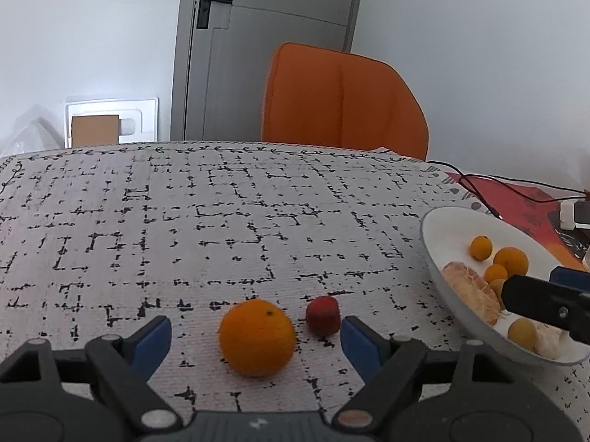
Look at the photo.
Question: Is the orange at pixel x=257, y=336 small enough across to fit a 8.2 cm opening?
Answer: yes

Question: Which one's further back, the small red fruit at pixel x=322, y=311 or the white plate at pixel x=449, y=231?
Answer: the white plate

